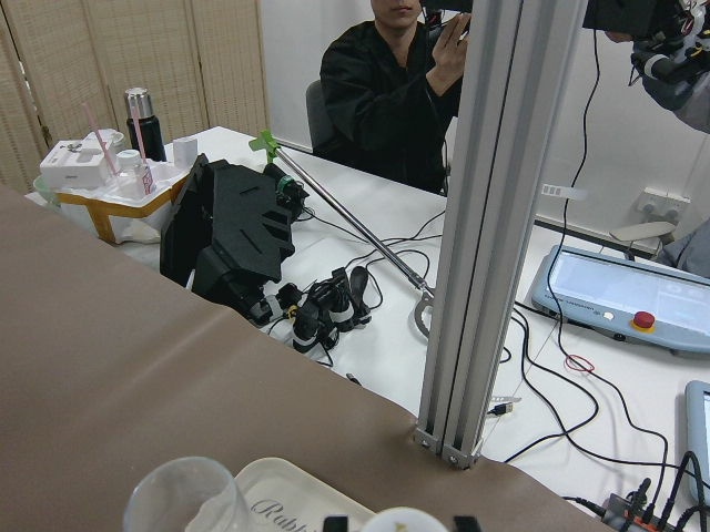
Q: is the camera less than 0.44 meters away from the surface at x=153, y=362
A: No.
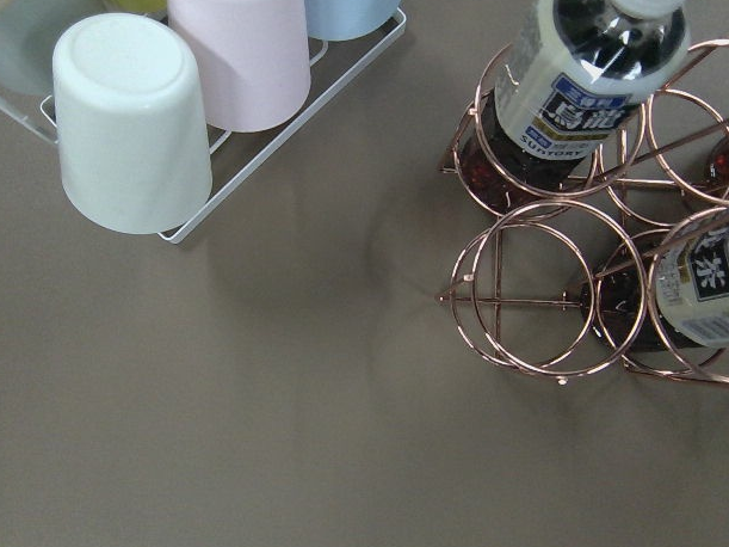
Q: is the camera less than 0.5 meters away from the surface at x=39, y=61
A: Yes.
